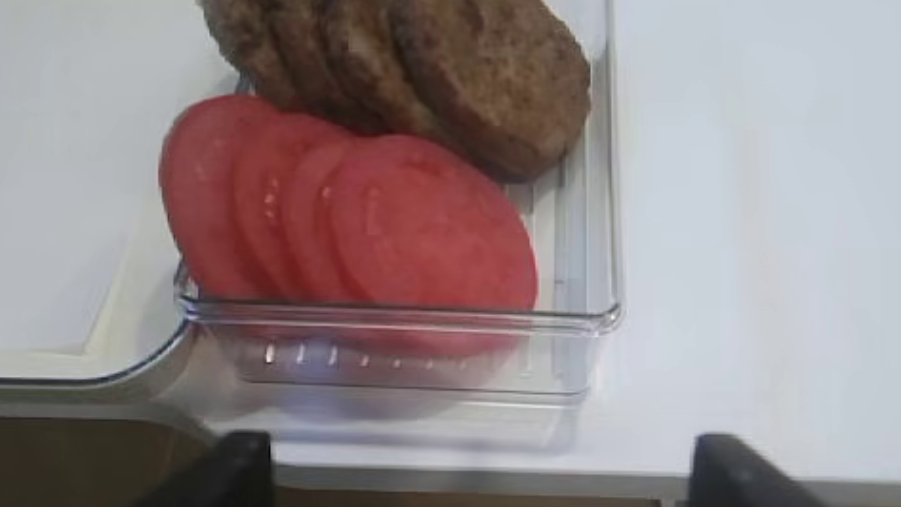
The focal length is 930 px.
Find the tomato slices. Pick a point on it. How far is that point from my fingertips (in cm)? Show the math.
Where the fingertips would meet: pixel (479, 501), depth ≈ 12.2 cm
Tomato slices: pixel (347, 225), depth ≈ 28.7 cm
Forward = object depth − fingertip depth = 28.7 − 12.2 = 16.5 cm
Right of the fingertips ≈ -4.1 cm
Down from the fingertips ≈ -5.1 cm
Total distance = √(forward² + right² + down²) = √(16.5² + (-4.1)² + (-5.1)²) = 17.8 cm
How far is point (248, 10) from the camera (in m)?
0.32
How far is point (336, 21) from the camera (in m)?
0.32
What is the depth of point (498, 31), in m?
0.35
